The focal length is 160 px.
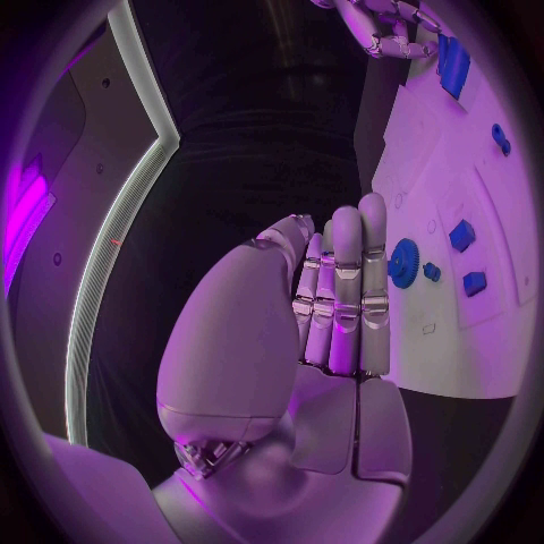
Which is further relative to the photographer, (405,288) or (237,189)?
(237,189)

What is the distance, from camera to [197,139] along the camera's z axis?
112.1 centimetres

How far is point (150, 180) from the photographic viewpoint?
1.001m

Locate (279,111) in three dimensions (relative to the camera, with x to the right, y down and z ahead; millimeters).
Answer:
(48, -962, 899)

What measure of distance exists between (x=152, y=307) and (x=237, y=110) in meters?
1.308

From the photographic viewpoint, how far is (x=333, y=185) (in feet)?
2.522

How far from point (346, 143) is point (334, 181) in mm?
349

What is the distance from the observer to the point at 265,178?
851mm

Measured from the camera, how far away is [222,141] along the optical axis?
103.7 cm

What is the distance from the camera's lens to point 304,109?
2.796 feet

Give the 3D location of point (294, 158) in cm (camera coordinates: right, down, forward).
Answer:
(13.5, -58.5, 86.6)

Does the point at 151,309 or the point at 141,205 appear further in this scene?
the point at 141,205

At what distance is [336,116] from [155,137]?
1548mm

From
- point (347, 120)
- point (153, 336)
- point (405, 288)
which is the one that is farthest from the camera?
point (347, 120)

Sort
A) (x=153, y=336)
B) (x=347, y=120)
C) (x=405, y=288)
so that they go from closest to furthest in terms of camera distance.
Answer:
(x=405, y=288)
(x=153, y=336)
(x=347, y=120)

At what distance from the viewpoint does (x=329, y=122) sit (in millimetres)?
845

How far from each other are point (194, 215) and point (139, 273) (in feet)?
1.646

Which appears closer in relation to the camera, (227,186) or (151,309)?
(151,309)

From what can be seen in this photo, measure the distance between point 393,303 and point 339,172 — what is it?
80.5 centimetres

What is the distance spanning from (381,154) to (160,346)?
1.066m

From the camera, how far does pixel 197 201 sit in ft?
2.913

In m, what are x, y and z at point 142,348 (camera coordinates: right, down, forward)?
(-0.718, 0.336, 0.612)

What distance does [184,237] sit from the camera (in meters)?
0.822
